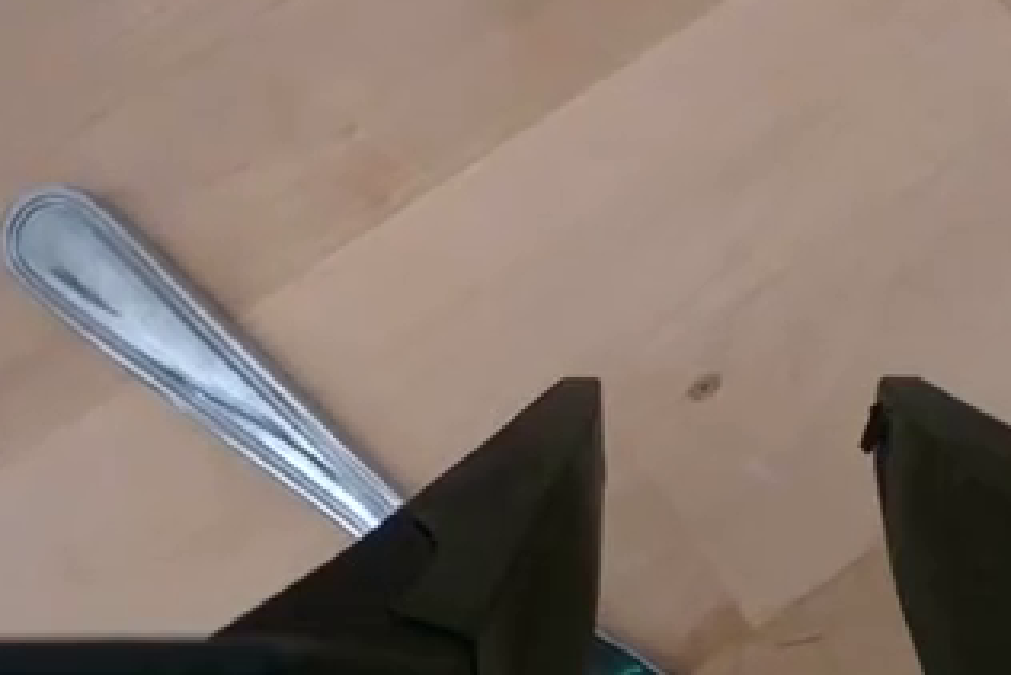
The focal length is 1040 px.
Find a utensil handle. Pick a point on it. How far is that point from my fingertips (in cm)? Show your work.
Where the fingertips would meet: at (744, 437), depth ≈ 11.0 cm
Utensil handle: at (87, 267), depth ≈ 18.5 cm
Forward = object depth - fingertip depth = 18.5 - 11.0 = 7.5 cm
Right of the fingertips ≈ -11.1 cm
Down from the fingertips ≈ -1.7 cm
Distance = √(forward² + right² + down²) = √(7.5² + (-11.1)² + (-1.7)²) = 13.5 cm
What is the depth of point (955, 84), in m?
0.18
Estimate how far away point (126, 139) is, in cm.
19.1
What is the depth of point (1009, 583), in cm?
7.8
